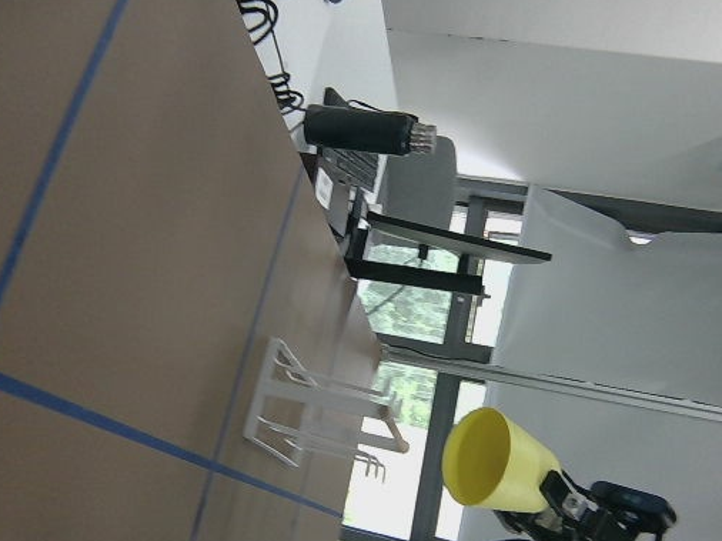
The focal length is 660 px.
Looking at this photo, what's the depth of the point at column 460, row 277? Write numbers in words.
one hundred thirty-six centimetres
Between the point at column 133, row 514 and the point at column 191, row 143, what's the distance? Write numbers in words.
thirty-four centimetres
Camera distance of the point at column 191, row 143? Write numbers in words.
sixty centimetres
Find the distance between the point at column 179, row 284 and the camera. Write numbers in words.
sixty-two centimetres
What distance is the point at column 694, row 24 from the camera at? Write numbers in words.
two hundred twenty-one centimetres
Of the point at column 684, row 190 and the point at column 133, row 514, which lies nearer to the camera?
the point at column 133, row 514
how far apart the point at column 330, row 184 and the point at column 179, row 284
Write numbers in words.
fifty-seven centimetres
